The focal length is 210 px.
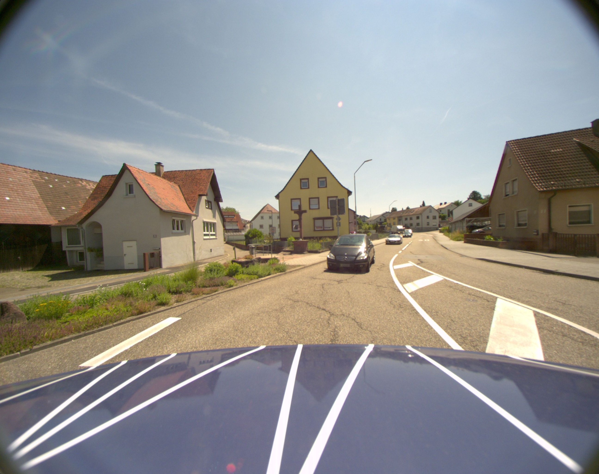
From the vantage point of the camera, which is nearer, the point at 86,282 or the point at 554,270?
the point at 554,270

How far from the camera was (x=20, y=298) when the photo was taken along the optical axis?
8.50 m

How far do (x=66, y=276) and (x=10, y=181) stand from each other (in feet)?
38.6

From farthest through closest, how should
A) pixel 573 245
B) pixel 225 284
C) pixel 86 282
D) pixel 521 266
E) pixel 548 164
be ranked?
pixel 548 164
pixel 573 245
pixel 86 282
pixel 521 266
pixel 225 284

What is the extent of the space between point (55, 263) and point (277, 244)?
20458 millimetres

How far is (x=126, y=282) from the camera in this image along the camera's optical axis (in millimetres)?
11021

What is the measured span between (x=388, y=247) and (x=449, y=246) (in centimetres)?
558

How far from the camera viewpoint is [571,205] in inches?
562

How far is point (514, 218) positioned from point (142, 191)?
29387 mm

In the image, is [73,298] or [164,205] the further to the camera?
[164,205]

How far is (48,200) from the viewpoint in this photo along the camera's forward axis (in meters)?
19.4

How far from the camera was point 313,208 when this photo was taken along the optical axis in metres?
32.5

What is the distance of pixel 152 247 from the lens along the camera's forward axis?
14667 mm

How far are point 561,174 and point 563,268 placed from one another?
1164 cm

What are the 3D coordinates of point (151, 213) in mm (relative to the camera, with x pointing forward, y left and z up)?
(14618, 10389, 1800)

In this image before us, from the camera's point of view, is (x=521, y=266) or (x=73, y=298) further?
(x=521, y=266)

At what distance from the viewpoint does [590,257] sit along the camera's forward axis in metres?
12.7

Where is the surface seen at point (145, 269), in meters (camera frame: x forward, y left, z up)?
(13.29, 9.77, -1.91)

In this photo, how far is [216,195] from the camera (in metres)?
23.3

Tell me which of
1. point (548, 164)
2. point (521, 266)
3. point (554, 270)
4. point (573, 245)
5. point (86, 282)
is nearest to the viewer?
point (554, 270)

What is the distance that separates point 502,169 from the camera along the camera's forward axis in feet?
65.0

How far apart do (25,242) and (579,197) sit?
40.7 m

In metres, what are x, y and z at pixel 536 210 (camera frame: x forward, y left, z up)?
(15.08, -16.94, 2.09)
